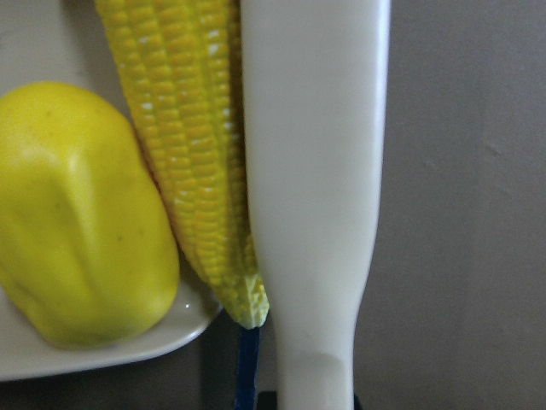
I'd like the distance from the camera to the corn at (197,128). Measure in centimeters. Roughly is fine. 12cm, roughly.
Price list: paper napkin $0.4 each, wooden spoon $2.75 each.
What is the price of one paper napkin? One paper napkin costs $0.4.
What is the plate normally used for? Holding or serving food
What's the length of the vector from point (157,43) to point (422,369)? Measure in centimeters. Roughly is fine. That's roughly 20cm.
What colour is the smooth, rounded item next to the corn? Bright yellow
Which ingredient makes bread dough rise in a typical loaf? Yeast
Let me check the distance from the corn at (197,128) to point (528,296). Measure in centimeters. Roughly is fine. Around 19cm.
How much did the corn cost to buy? The photo doesn't show what the corn cost, so I can't tell.
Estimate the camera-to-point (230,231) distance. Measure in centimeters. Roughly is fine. That's 13cm.
